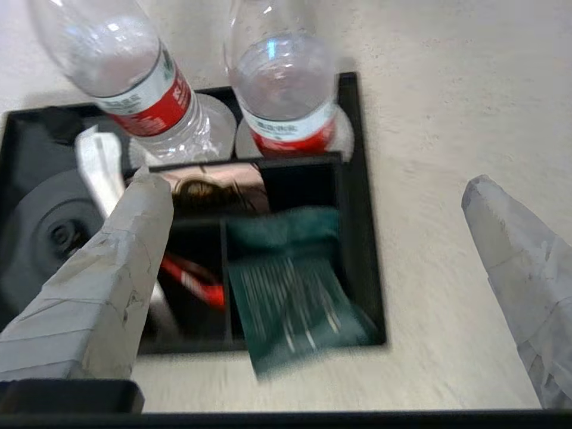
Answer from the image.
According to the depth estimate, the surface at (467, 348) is 26.2 cm from the camera.
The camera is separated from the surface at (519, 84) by 31.7 cm.
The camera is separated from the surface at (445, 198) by 29.6 cm.
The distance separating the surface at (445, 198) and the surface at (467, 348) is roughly 11.0 cm.
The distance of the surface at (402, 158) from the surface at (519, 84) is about 11.8 cm.
